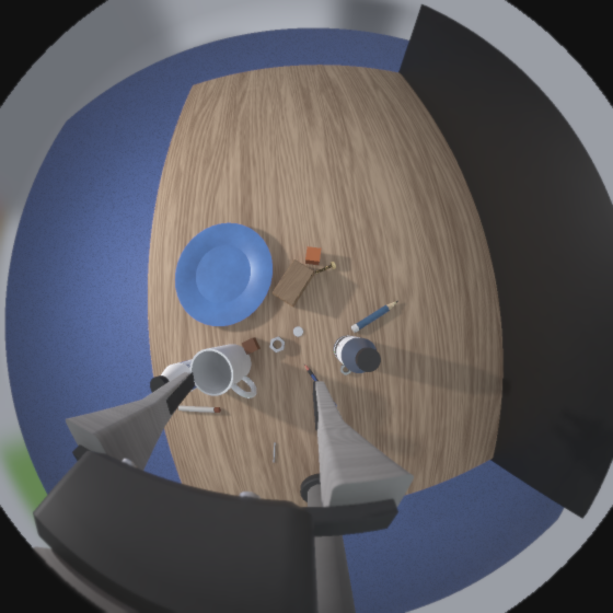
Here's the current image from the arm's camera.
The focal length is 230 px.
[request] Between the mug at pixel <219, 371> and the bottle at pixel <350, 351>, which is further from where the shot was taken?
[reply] the mug
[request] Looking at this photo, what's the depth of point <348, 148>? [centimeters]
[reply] around 46.3 cm
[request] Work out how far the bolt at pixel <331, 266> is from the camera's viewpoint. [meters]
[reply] around 0.424 m
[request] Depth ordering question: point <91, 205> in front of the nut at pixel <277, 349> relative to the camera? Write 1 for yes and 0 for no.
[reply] 0
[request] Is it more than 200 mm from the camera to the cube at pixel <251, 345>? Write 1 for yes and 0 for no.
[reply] 1
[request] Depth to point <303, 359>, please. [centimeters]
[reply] around 41.6 cm
